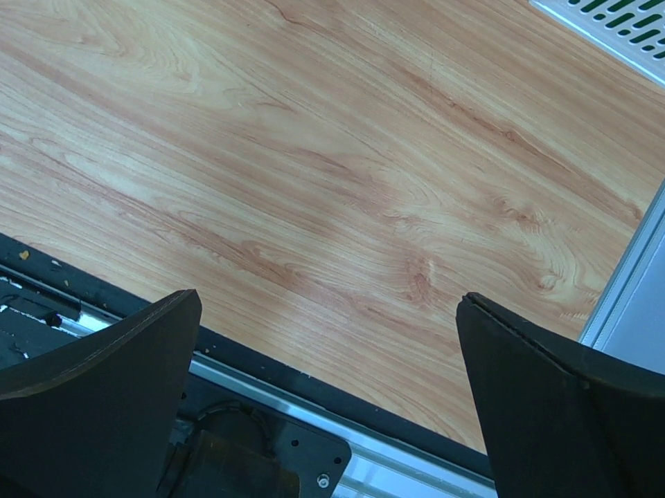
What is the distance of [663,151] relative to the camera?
0.396 metres

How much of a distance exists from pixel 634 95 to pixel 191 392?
17.81 inches

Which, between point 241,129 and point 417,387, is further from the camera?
point 417,387

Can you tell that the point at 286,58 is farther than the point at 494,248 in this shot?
No

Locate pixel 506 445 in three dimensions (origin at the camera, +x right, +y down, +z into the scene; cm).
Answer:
(4.2, 4.7, 10.7)

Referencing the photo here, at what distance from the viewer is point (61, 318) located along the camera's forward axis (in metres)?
0.346

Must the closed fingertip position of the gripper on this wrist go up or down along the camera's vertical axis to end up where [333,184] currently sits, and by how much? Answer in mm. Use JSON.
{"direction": "up", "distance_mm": 69}

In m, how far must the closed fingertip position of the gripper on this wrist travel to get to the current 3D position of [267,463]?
0.158

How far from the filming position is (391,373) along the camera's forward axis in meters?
0.386

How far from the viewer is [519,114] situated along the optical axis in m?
0.376

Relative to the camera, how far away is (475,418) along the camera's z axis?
1.316ft

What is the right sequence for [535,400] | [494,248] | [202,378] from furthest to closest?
1. [494,248]
2. [202,378]
3. [535,400]

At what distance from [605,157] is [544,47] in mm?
109

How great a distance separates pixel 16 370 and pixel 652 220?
1.608 feet

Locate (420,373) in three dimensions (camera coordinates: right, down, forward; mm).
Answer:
(77, 109, 390)

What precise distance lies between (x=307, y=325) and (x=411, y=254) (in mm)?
106

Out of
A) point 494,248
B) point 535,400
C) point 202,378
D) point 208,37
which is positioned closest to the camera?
point 535,400

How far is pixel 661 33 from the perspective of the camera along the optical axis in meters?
0.332

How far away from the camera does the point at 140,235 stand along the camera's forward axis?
0.348 meters

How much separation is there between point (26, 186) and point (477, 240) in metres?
0.363

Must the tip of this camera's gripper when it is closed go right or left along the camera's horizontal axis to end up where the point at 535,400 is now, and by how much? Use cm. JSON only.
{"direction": "right", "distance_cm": 4.4}

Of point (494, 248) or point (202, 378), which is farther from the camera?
point (494, 248)

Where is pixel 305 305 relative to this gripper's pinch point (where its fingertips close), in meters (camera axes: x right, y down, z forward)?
(-0.020, 0.030, 0.221)

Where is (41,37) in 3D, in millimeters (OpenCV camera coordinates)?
(-216, -157, 324)

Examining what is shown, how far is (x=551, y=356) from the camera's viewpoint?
0.287ft

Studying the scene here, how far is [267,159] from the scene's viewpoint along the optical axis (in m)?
0.354

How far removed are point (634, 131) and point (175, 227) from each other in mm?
400
